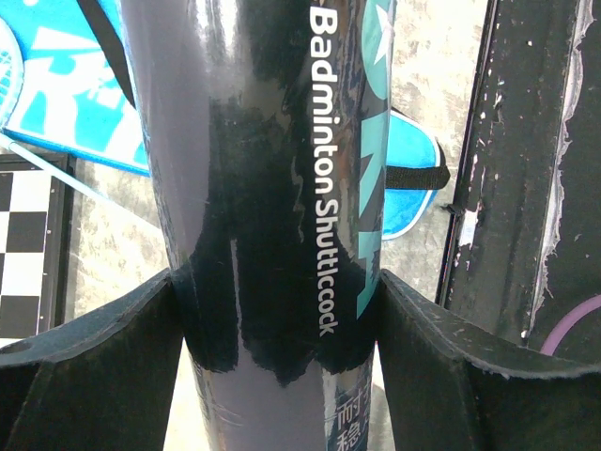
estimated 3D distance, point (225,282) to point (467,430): 6 cm
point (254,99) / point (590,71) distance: 36 cm
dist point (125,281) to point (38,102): 18 cm
